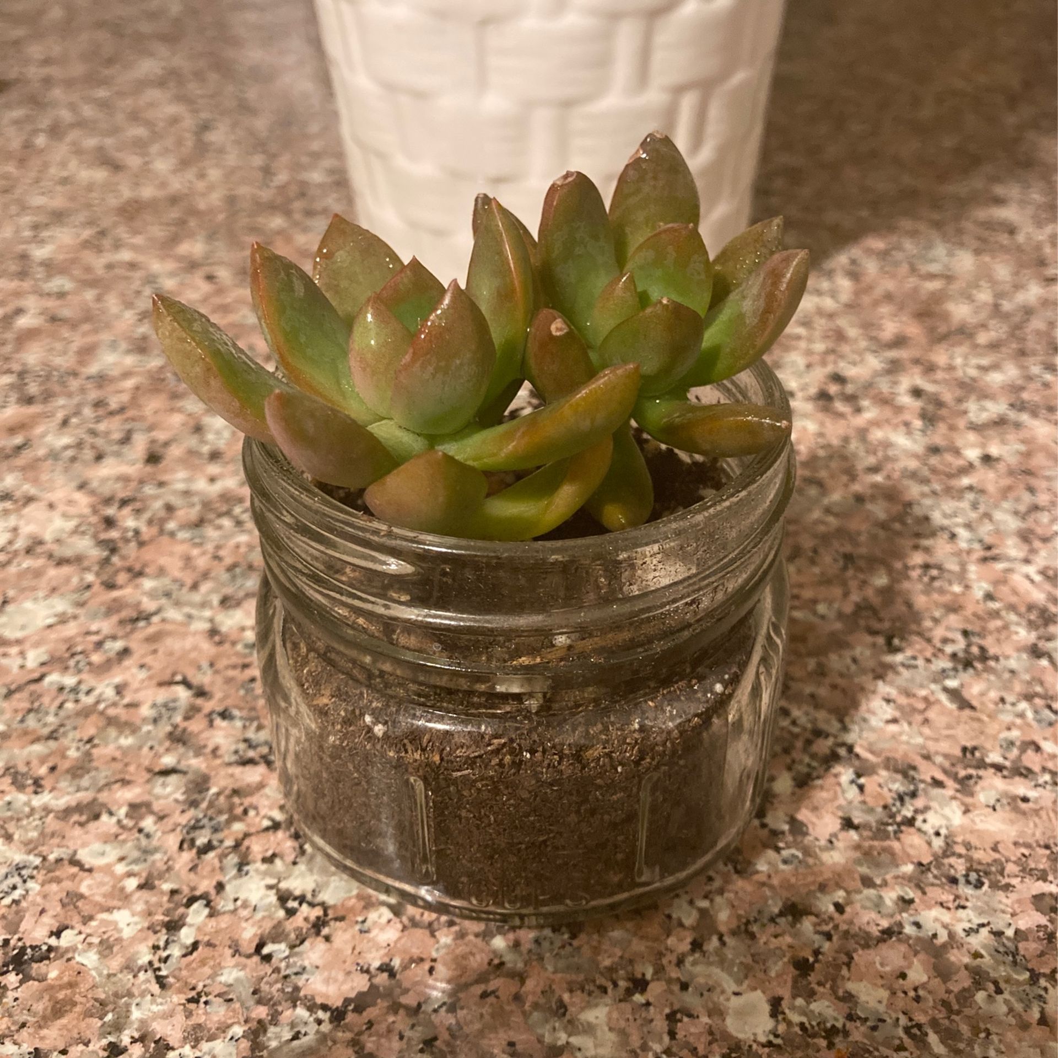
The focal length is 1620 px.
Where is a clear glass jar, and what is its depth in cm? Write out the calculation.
Pixel: (523, 690)
Edges: (269, 707), (781, 673)
Size in the image = sqrt((781 - 269)**2 + (707 - 673)**2) = 513 px
Real size ~ 6.9 cm
Depth = focal length * real size / size in the image = 1620 * 6.9 / 513 = 21.8 cm
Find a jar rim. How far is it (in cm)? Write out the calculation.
Pixel: (502, 550)
Edges: (252, 487), (785, 457)
Size in the image = sqrt((785 - 252)**2 + (487 - 457)**2) = 534 px
Real size ~ 6.7 cm
Depth = focal length * real size / size in the image = 1620 * 6.7 / 534 = 20.3 cm
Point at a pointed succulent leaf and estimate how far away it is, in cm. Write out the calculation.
Pixel: (502, 288)
Edges: (494, 199), (507, 385)
Size in the image = sqrt((507 - 494)**2 + (385 - 199)**2) = 186 px
Real size ~ 2.4 cm
Depth = focal length * real size / size in the image = 1620 * 2.4 / 186 = 20.9 cm
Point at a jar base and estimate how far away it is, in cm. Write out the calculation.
Pixel: (523, 915)
Edges: (329, 861), (726, 855)
Size in the image = sqrt((726 - 329)**2 + (861 - 855)**2) = 397 px
Real size ~ 5.8 cm
Depth = focal length * real size / size in the image = 1620 * 5.8 / 397 = 23.7 cm
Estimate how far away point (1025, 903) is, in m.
0.243
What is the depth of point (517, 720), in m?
0.214
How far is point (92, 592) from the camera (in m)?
0.300
